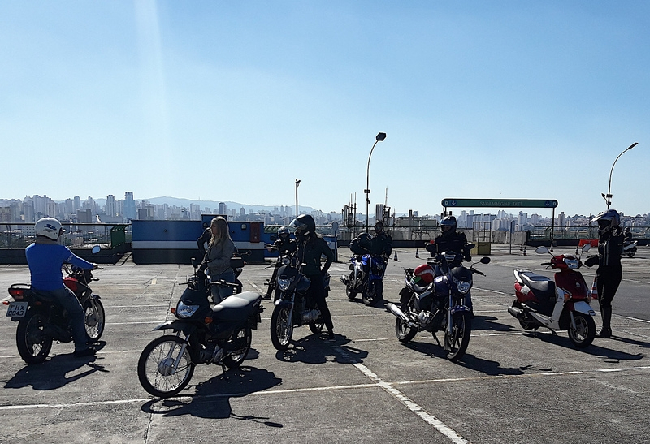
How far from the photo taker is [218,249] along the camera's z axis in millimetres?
8312

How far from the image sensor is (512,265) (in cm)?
2522

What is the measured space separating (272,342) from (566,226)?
4811 cm

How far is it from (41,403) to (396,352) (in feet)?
14.1

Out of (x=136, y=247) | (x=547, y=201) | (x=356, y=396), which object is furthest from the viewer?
(x=547, y=201)

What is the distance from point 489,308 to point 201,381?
24.3ft

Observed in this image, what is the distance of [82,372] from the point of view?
6.52 meters

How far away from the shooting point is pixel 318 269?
8.30 meters

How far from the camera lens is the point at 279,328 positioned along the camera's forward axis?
24.8 feet

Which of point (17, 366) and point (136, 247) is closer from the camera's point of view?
point (17, 366)

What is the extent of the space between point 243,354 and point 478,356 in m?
3.05

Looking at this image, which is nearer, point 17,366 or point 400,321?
point 17,366

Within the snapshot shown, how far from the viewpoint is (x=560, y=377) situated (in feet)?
20.7

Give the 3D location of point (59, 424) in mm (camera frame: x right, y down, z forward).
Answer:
(-2262, 1732, 4766)

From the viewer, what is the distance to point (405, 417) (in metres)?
4.93

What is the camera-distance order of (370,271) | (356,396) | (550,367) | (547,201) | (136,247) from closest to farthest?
(356,396), (550,367), (370,271), (136,247), (547,201)

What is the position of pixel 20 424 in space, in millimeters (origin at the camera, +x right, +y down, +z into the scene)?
(-2605, 1732, 4785)

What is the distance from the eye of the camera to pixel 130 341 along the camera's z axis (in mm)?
8328

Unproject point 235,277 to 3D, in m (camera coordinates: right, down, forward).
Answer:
(-1.44, 0.88, 8.94)

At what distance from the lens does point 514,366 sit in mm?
6793

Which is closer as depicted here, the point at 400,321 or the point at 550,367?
the point at 550,367

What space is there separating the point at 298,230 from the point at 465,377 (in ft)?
10.9

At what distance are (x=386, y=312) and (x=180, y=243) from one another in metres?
15.6
